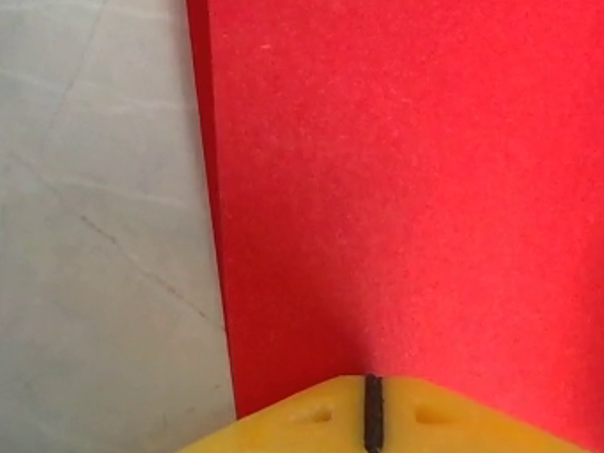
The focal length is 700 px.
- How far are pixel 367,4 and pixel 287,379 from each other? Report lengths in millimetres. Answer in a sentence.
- Going straight from pixel 367,4 to pixel 287,379 covers 47 millimetres.
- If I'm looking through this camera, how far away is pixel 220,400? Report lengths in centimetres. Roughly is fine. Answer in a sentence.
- Pixel 220,400 sits 9 centimetres from the camera.
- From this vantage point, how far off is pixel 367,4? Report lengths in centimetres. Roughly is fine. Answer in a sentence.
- Seen from the camera, pixel 367,4 lies at a depth of 8 centimetres.
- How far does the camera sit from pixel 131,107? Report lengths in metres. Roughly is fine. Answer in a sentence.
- The camera is separated from pixel 131,107 by 0.07 metres.
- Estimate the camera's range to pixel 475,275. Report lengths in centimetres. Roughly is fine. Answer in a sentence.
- The z-distance from the camera to pixel 475,275 is 10 centimetres.
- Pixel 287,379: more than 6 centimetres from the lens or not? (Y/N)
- Y.
